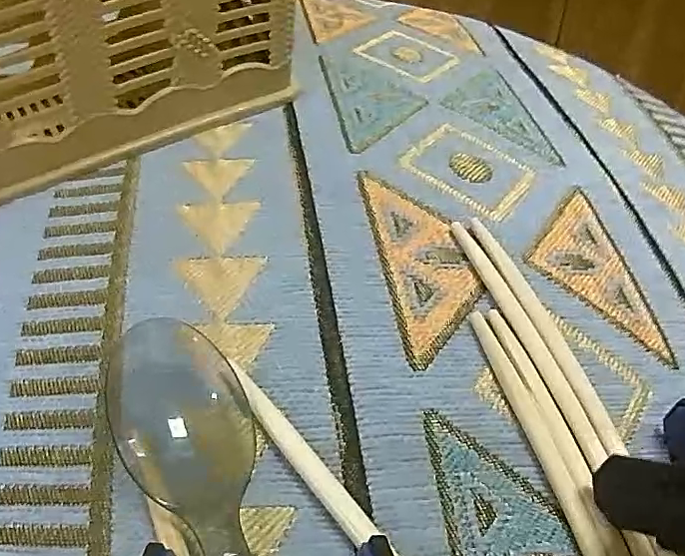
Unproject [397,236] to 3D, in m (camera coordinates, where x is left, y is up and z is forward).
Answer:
(-0.019, 0.014, 0.205)

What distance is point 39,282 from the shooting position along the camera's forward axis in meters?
0.18

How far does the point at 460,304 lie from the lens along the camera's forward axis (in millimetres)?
185

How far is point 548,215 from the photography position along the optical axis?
0.22 m

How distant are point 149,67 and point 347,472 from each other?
16.2cm

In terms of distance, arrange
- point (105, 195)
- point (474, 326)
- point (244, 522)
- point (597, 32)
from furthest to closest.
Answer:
point (597, 32)
point (105, 195)
point (474, 326)
point (244, 522)

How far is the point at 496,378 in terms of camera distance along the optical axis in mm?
167

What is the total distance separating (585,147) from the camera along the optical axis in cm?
26.5

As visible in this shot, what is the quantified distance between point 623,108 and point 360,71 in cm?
14.3

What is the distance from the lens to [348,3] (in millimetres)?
361

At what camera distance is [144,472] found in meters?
0.13

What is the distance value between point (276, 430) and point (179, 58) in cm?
14.8

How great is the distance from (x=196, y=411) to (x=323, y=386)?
34 mm

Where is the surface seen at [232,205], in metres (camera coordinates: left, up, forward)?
(0.037, 0.026, 0.209)

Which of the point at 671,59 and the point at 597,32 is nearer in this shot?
the point at 597,32

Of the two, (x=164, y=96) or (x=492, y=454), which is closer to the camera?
(x=492, y=454)

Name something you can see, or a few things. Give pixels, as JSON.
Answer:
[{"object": "clear plastic spoon", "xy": [181, 416]}]

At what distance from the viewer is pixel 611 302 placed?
195 millimetres
